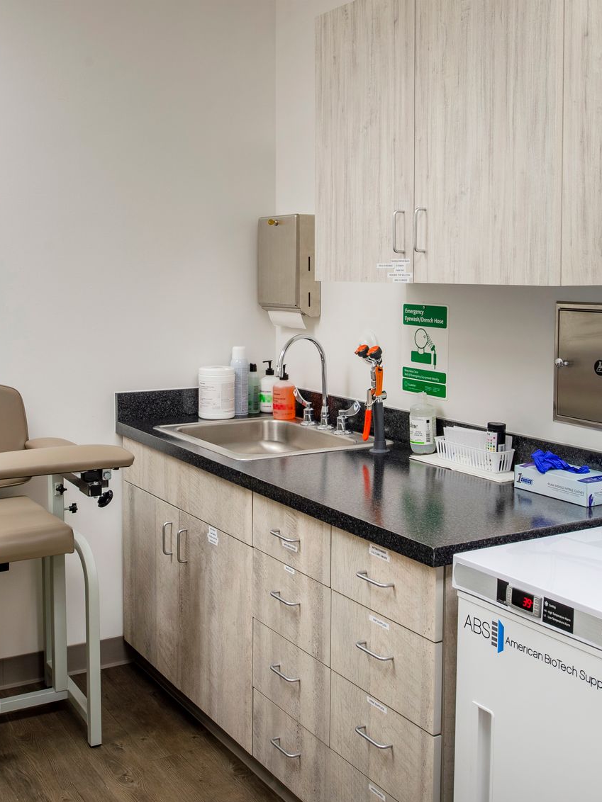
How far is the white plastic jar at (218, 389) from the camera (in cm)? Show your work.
Opposite edges: (216, 365), (216, 419)
Real size ≈ 19.5 cm
Size in the image = 419 − 365 = 54 px
Focal length ≈ 990 px
Distance = focal length × real size / size in the image = 990 × 19.5 / 54 = 357.5 cm
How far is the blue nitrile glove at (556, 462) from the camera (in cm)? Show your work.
Opposite edges: (532, 461), (589, 467)
Real size ≈ 13.8 cm
Size in the image = √((589 − 532)² + (467 − 461)²) = 57 px
Distance = focal length × real size / size in the image = 990 × 13.8 / 57 = 239.7 cm
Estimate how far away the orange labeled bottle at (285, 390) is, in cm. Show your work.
Opposite edges: (282, 366), (282, 420)
Real size ≈ 19.3 cm
Size in the image = 420 − 366 = 54 px
Distance = focal length × real size / size in the image = 990 × 19.3 / 54 = 353.8 cm
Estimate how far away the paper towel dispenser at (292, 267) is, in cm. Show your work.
Opposite edges: (287, 214), (292, 313)
Real size ≈ 35.3 cm
Size in the image = √((292 − 287)² + (313 − 214)²) = 99 px
Distance = focal length × real size / size in the image = 990 × 35.3 / 99 = 353.0 cm
